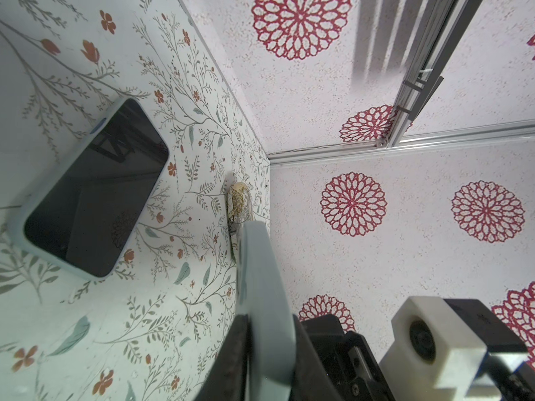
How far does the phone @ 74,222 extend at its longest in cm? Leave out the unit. 13.9
